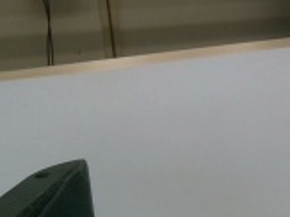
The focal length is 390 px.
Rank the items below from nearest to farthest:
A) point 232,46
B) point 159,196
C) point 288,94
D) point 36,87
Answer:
1. point 159,196
2. point 288,94
3. point 36,87
4. point 232,46

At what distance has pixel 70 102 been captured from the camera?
0.383 metres

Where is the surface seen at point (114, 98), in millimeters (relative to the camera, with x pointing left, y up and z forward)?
(26, 8, 383)

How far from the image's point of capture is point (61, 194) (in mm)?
83

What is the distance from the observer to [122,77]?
0.428 meters

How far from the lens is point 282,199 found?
231mm

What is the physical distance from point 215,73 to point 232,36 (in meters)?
1.390

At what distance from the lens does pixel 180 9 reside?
5.332 feet

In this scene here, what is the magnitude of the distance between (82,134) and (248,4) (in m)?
1.547

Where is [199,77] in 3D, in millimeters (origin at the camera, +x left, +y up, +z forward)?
(-60, 34, 419)

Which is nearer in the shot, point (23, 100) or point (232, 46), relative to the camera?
point (23, 100)

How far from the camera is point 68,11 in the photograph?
1491mm

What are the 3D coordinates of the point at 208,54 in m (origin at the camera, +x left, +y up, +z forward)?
(-0.092, 0.077, 0.554)

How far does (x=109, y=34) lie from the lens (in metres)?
1.576

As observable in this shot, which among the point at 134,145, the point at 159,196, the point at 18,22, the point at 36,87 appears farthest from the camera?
the point at 18,22

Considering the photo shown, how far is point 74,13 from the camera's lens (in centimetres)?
150.0

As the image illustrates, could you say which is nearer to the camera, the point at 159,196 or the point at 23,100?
the point at 159,196

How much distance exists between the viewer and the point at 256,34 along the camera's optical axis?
1.787 metres

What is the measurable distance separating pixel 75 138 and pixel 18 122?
0.059m

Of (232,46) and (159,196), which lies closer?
(159,196)

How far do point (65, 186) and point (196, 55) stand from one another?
48.2 centimetres

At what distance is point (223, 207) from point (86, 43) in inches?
54.38

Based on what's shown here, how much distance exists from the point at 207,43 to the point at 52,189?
169.1 cm
